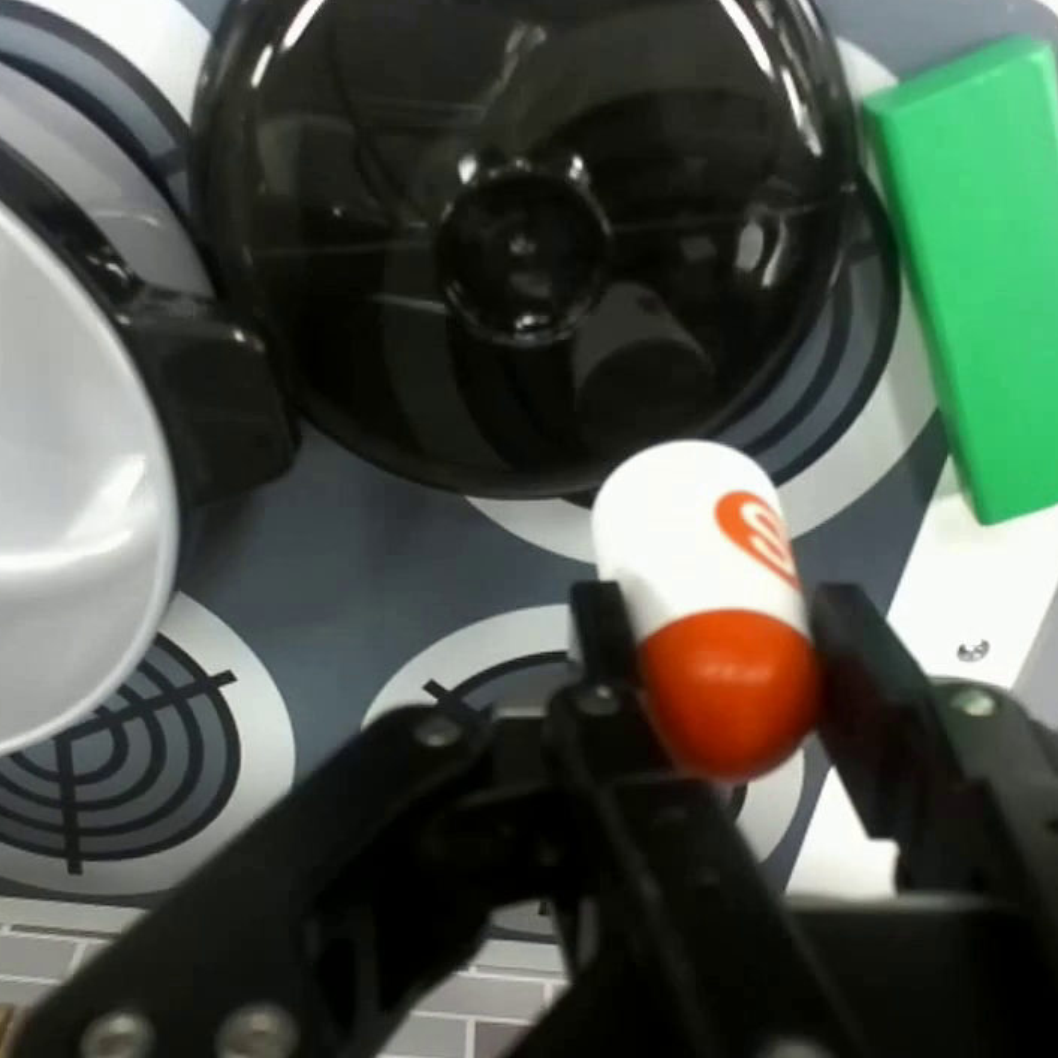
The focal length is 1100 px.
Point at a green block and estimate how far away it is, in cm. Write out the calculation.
Position in the image: (1001, 294)
Edges: (954, 60), (1036, 512)
Span in the image = √((1036 − 954)² + (512 − 60)²) = 459 px
Real span ≈ 9.1 cm
Depth = focal length × real span / span in the image = 1100 × 9.1 / 459 = 21.8 cm
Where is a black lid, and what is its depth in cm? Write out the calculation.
Position in the image: (407, 145)
Edges: (196, 240), (870, 240)
Span in the image = 870 − 196 = 674 px
Real span ≈ 12.9 cm
Depth = focal length × real span / span in the image = 1100 × 12.9 / 674 = 21.1 cm
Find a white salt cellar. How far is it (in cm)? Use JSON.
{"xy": [689, 521], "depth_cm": 17.6}
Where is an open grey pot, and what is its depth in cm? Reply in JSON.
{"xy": [21, 624], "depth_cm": 23.5}
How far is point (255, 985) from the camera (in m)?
0.085
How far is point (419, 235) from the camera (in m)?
0.202
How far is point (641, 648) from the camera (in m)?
0.162
